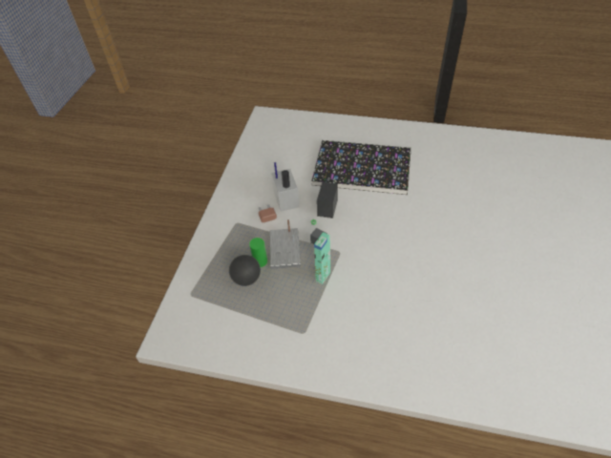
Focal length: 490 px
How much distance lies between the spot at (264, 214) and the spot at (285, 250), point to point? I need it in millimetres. Approx. 117mm
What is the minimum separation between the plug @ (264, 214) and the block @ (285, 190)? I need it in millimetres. Approx. 14mm
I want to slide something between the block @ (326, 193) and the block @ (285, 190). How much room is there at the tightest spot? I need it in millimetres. Approx. 49mm
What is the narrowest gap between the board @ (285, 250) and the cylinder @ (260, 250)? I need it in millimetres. Approx. 7mm
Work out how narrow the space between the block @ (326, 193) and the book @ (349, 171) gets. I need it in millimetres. Approx. 40mm
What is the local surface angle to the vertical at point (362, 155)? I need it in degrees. Approx. 90 deg
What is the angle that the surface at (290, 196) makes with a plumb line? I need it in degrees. Approx. 0 deg
